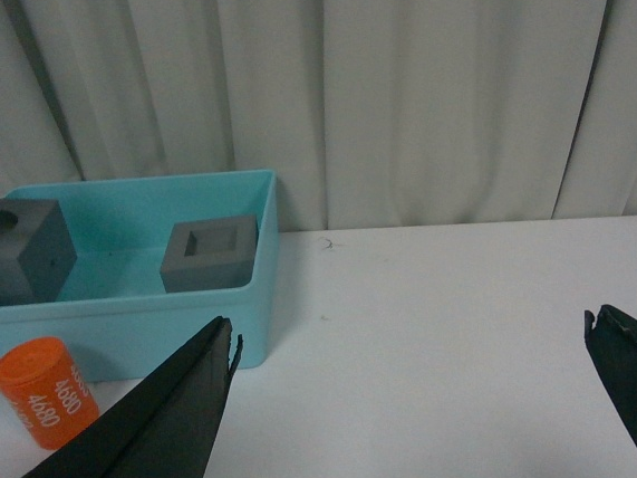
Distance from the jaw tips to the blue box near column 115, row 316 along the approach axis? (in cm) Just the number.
19.9
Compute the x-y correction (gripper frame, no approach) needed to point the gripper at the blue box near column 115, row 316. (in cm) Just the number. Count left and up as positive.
[20.8, -18.1]
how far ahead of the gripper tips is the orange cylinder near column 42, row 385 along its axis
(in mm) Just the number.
141
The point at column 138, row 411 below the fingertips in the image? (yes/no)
Yes
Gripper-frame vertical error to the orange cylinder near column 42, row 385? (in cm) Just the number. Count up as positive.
-19.5
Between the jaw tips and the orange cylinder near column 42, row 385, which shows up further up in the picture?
The jaw tips
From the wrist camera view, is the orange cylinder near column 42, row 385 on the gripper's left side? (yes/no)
Yes
